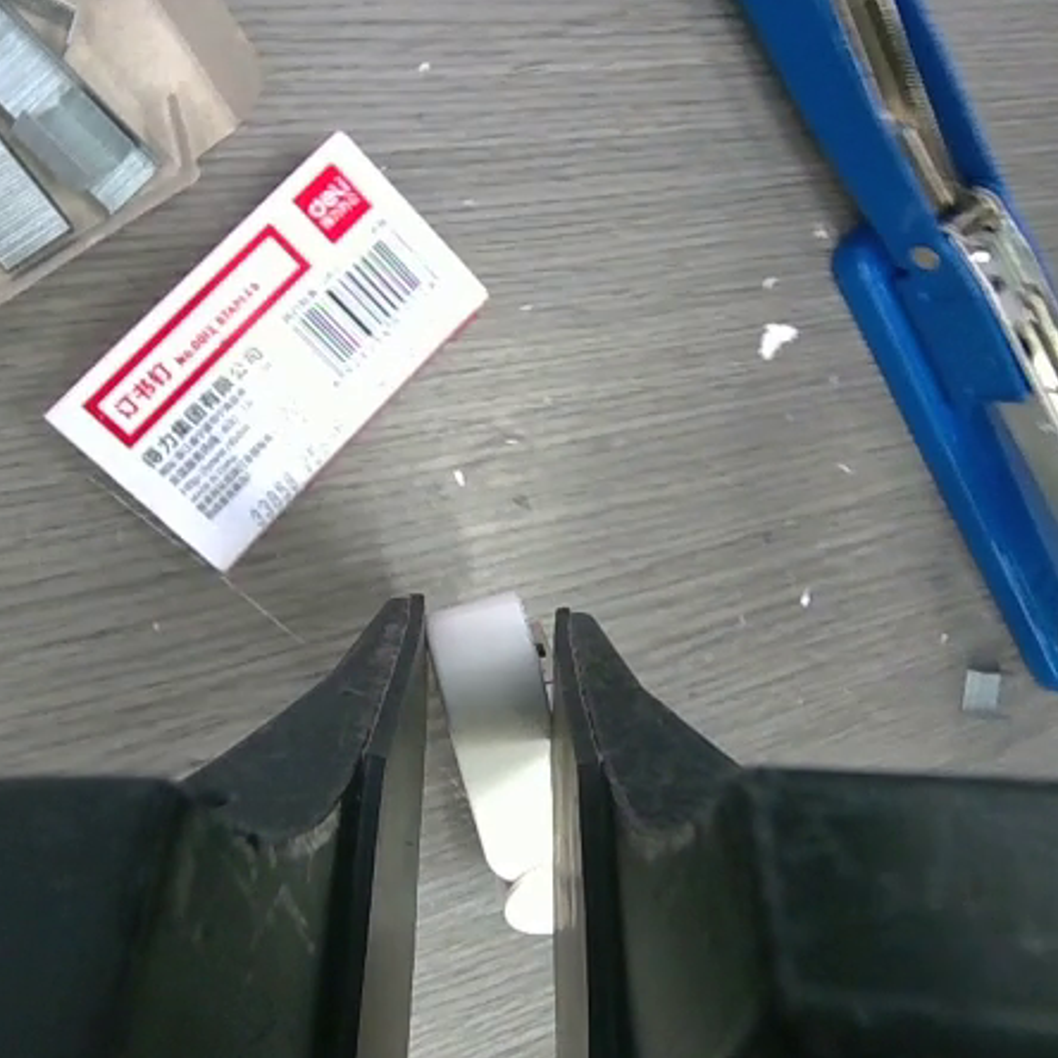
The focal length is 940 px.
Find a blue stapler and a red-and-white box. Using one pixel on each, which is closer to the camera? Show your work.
Blue stapler: at (942, 279), depth ≈ 20.2 cm
Red-and-white box: at (253, 370), depth ≈ 15.5 cm
Comparison: 15.5 < 20.2
Answer: red-and-white box
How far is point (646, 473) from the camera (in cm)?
20.6
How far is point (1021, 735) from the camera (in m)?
0.264
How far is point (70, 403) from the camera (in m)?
0.146
